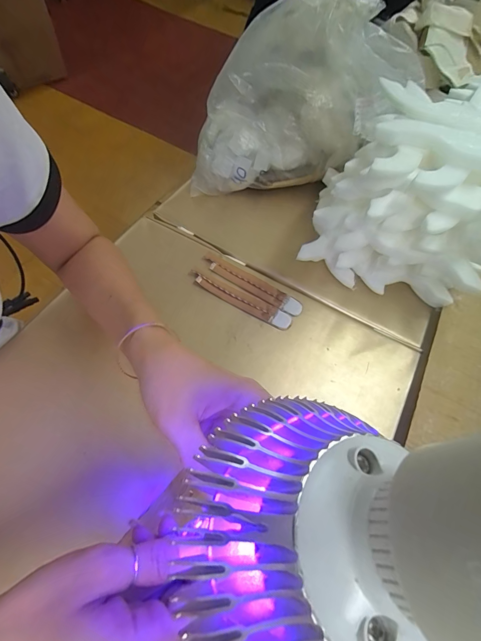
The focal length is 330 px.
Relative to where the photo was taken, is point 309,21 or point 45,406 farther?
point 309,21

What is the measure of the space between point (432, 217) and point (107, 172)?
5.317ft

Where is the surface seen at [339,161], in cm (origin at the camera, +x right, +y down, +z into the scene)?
(15.5, -25.0, 51.2)

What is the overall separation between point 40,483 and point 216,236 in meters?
0.377

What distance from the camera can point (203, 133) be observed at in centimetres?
50.2

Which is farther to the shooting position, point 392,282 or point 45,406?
point 392,282

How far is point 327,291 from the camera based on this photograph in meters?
0.468

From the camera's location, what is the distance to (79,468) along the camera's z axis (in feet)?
1.062

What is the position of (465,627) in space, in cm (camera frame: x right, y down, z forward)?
(3.0, 4.1, 4.3)

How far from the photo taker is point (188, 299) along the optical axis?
443mm

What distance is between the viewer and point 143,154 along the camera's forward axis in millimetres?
1610

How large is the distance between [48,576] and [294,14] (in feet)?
1.895

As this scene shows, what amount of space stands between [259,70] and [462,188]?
12.18 inches

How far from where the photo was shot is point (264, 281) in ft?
1.483

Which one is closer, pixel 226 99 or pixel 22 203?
pixel 22 203

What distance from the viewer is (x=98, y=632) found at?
0.148 metres

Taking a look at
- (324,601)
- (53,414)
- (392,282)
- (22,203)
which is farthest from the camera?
(392,282)

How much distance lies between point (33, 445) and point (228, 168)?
1.458 ft

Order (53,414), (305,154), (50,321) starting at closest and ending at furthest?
1. (53,414)
2. (50,321)
3. (305,154)

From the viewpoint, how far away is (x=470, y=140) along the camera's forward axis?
35.6 cm

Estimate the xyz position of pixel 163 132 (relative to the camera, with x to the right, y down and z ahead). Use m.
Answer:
(-0.449, -1.097, 1.896)

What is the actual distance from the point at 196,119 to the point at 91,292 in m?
1.881

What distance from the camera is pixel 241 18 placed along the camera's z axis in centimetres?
214.8
